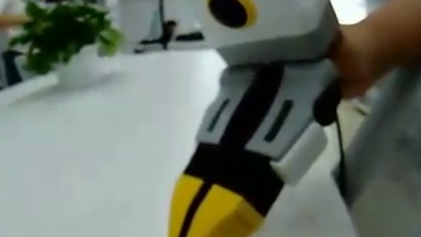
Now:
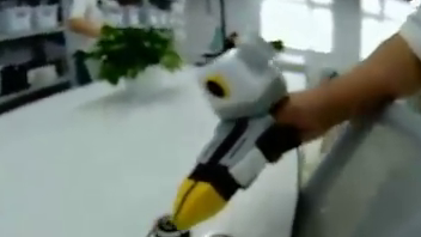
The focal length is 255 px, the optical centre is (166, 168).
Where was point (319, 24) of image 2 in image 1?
hidden
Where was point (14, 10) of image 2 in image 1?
out of view
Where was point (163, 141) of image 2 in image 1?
[112, 132]
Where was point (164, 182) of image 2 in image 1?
[128, 196]
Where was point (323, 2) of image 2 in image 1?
out of view
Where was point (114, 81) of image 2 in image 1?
[45, 71]
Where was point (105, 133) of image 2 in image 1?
[33, 132]
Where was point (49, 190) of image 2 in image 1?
out of view
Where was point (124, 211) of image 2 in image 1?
out of view
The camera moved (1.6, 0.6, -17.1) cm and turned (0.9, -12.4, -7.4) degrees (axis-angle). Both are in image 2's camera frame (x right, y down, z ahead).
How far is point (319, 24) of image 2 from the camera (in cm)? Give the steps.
Match in image 1: hidden, so can't triangulate
Estimated depth ≈ 356.6 cm
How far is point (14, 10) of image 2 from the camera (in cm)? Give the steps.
Match in image 1: out of view, so can't triangulate
Estimated depth ≈ 157.2 cm
